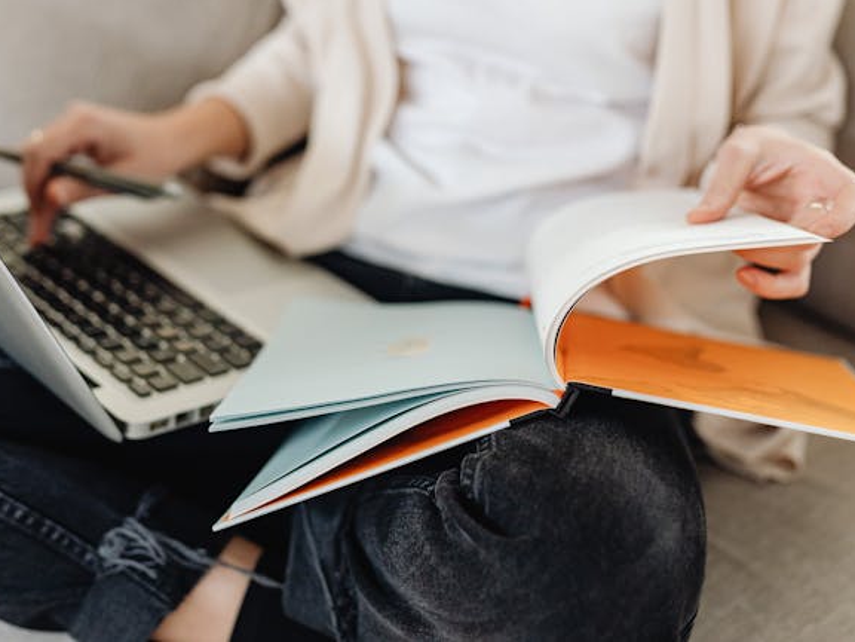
Input: In terms of distance to the camera, which is greater: the open book or the laptop keyboard?
Output: laptop keyboard
Input: What distance is the pen from the camera at (meters)?
Output: 1.01
Input: How much extra depth does point <705, 292> have over point <408, 485> (meters)?
Output: 0.22
Input: For the log: distance between the open book at pixel <526, 357> and the pen at pixel <98, 176> (meters)?
Output: 0.37
